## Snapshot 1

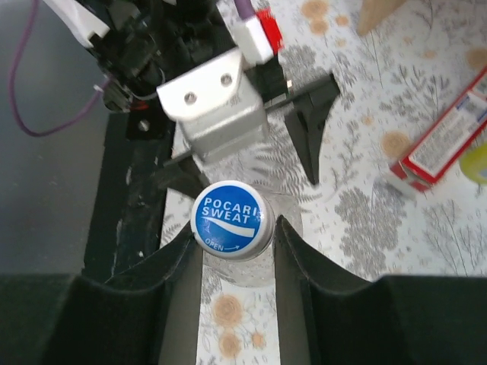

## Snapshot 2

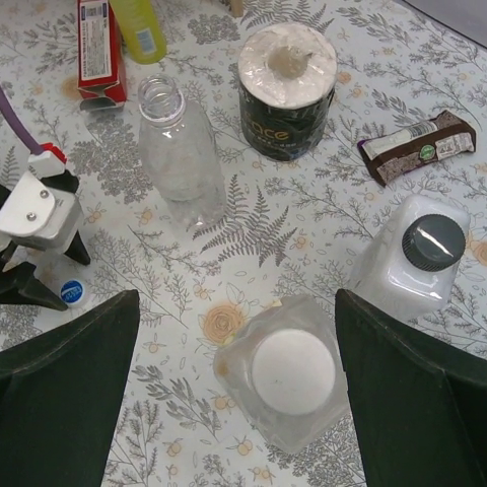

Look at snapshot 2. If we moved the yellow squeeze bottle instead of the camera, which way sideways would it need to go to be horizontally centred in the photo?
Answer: Right
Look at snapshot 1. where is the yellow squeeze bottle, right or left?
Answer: Right
